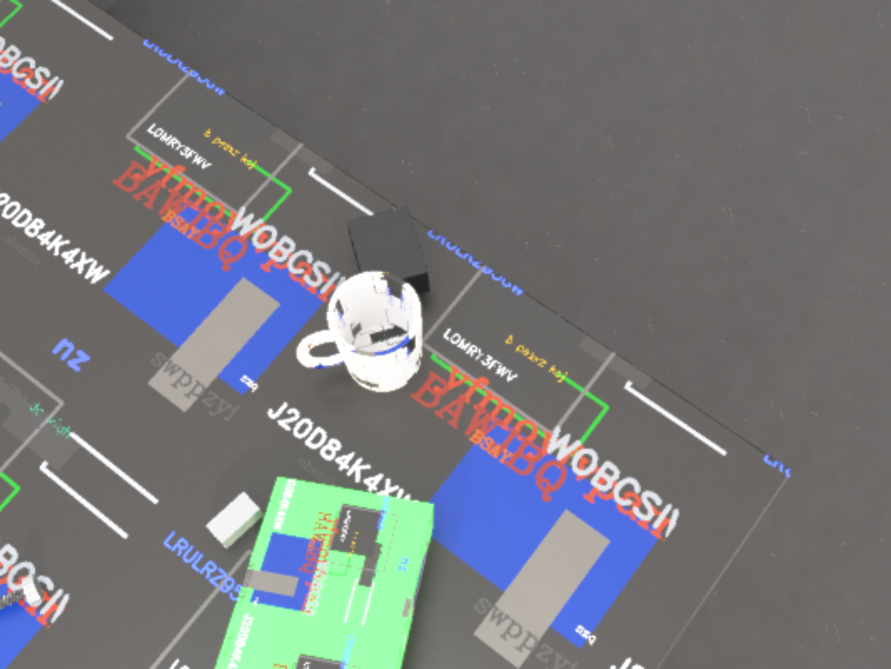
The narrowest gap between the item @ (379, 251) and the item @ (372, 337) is 1.4 cm.
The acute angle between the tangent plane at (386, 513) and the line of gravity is 74°.
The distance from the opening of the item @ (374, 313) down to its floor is 9.4 cm.
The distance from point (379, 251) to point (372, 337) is 8.0 cm.
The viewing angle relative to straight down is 23°.
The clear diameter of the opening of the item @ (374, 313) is 7.0 cm.
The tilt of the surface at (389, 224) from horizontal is 0°.
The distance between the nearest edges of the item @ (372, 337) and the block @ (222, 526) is 12.2 cm.
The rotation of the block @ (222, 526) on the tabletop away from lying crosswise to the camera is 44°.
